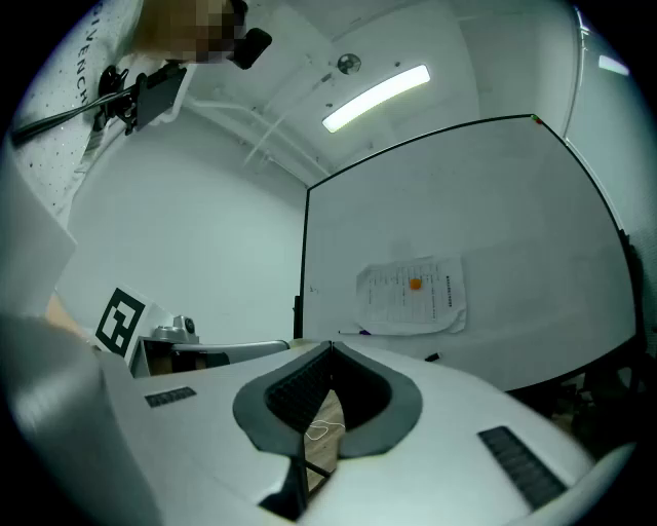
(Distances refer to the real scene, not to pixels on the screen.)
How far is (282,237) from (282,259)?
342 millimetres

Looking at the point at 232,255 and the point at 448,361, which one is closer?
the point at 448,361

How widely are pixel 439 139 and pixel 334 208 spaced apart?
0.56 meters

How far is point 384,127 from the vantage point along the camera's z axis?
82.06 inches

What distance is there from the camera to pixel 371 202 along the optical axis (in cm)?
57.3

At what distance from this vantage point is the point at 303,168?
2549 millimetres

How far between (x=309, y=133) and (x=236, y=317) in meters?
2.99

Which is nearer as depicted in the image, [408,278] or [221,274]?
[408,278]

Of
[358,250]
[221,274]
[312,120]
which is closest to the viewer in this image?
[358,250]

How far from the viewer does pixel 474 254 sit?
325 mm

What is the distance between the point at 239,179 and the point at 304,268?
211.5 centimetres

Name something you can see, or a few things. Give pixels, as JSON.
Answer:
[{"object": "ceiling strip light", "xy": [375, 97]}]

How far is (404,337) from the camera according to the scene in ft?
1.22

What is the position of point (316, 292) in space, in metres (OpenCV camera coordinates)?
(-0.053, 0.114, 0.594)

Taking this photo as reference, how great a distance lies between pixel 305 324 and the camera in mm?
581

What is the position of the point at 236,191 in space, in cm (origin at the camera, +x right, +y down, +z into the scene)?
(-129.2, -98.6, 184.6)

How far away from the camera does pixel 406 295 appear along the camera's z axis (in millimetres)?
407

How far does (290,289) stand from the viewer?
2184 millimetres
